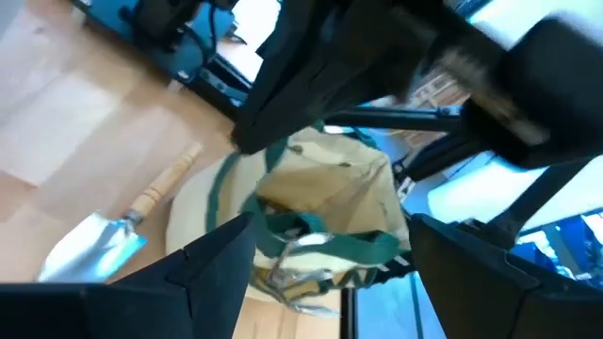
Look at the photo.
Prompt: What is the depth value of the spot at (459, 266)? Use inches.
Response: 3.0

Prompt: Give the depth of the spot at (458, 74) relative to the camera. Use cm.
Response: 11.1

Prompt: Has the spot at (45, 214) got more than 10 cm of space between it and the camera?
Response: yes

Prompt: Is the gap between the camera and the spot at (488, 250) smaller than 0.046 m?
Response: no

